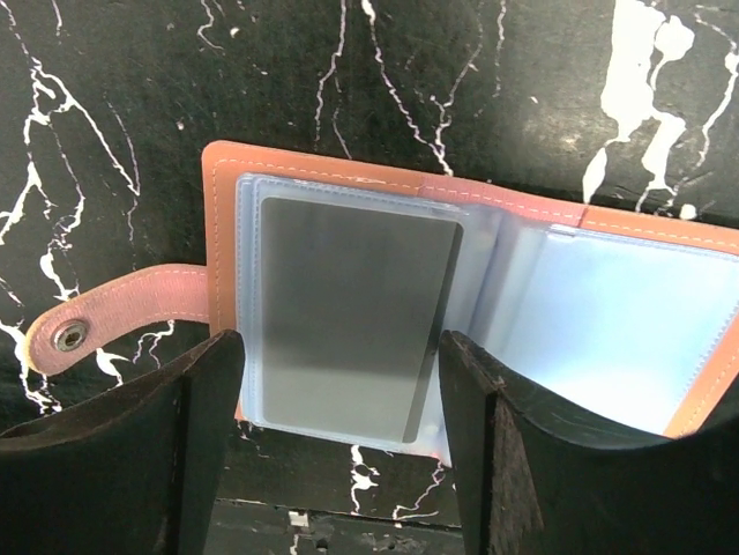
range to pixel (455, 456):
12.2 centimeters
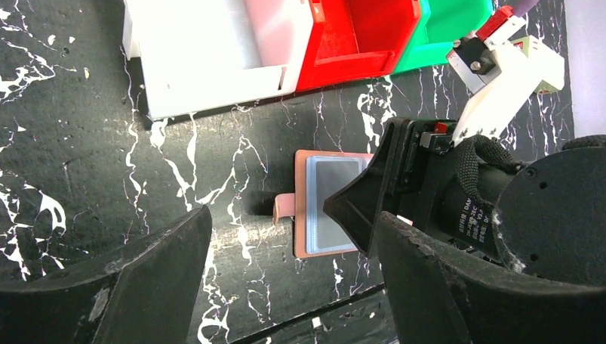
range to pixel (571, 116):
63.7 centimeters
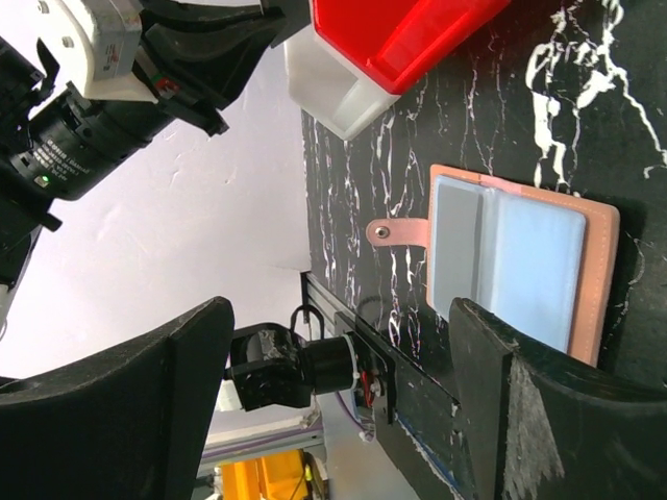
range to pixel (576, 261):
17.9 centimeters
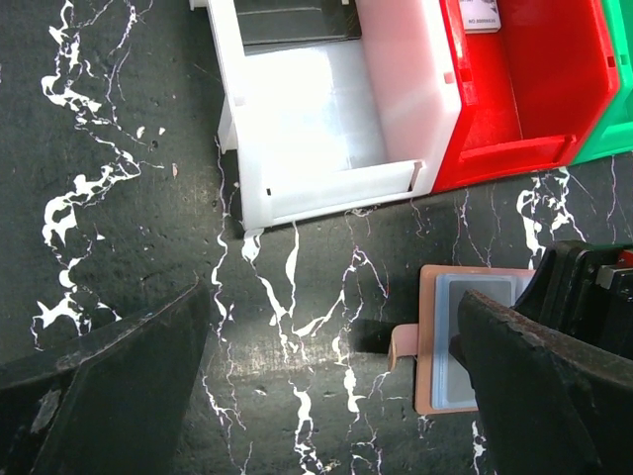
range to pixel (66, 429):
7.4 centimeters
